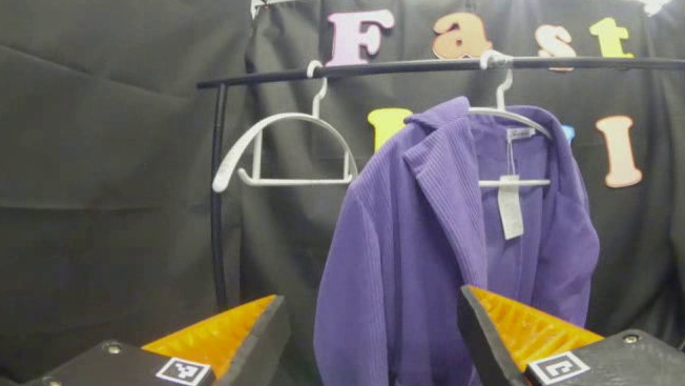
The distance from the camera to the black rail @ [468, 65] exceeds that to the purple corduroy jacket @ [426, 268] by 0.087 m.
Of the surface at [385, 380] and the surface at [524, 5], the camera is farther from the surface at [524, 5].
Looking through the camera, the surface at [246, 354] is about 0.106 m away.
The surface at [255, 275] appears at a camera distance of 1.167 m.
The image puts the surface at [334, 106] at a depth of 1.219 m.
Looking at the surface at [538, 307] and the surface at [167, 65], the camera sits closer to the surface at [538, 307].
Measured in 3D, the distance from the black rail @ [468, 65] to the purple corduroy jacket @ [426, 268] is 0.314 m.
